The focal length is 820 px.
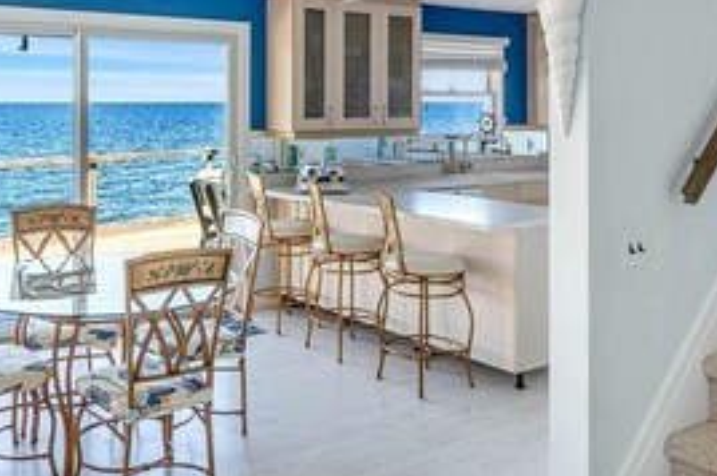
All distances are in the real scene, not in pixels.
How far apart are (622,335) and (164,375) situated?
5.66ft

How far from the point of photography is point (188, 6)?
220 inches

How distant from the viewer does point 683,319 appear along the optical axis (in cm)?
266

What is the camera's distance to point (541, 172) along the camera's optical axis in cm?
757

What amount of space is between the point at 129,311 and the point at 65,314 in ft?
0.90

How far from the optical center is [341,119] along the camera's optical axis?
6.23m

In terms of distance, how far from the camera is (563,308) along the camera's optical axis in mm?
2378

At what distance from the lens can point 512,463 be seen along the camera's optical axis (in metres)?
3.77

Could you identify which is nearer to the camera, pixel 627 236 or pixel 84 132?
pixel 627 236

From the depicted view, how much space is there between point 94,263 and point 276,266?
7.93 feet

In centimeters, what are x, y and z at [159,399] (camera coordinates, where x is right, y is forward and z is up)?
(-77, 315, -60)

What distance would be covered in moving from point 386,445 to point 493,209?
1.74m

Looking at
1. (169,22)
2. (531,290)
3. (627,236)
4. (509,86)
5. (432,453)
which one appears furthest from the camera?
(509,86)

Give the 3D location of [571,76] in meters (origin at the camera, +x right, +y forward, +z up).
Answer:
(0.56, 2.24, 0.44)

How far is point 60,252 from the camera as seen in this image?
16.6ft

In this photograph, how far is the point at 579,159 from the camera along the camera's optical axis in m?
2.27

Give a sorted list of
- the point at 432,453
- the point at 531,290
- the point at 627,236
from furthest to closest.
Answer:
the point at 531,290, the point at 432,453, the point at 627,236

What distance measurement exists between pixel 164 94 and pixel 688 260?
409 cm

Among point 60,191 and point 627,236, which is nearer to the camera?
point 627,236

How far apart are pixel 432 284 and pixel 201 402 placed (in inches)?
79.0

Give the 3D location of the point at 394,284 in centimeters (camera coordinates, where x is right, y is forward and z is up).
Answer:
(18, 476, -24)

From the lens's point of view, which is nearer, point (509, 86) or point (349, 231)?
point (349, 231)

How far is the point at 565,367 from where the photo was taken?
7.89 ft
